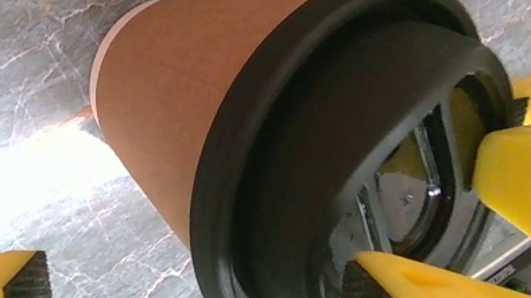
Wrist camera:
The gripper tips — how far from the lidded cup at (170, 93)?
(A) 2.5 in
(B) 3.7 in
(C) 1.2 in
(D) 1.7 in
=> D
